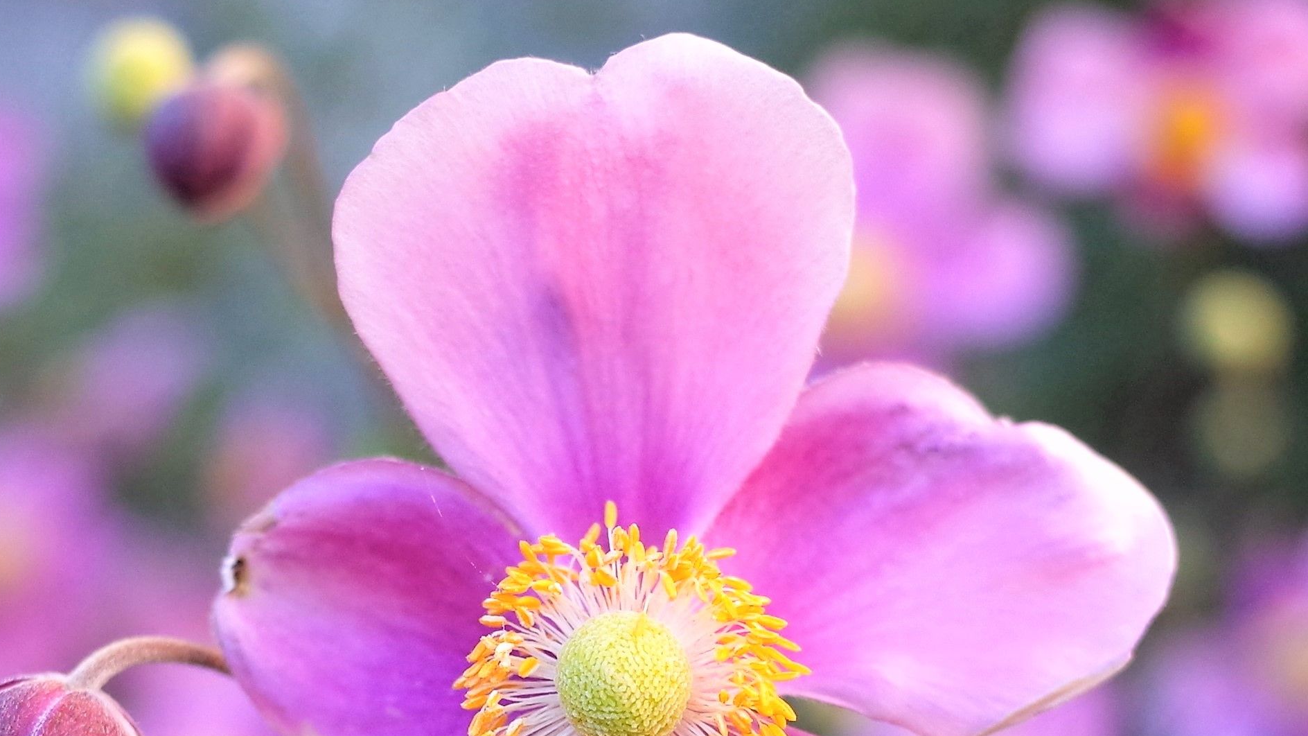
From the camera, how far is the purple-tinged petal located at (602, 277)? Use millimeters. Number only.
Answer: 127
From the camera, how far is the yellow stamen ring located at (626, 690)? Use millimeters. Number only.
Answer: 131
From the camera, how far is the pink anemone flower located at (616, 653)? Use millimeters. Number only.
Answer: 131
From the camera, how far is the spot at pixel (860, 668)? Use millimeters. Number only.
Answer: 131
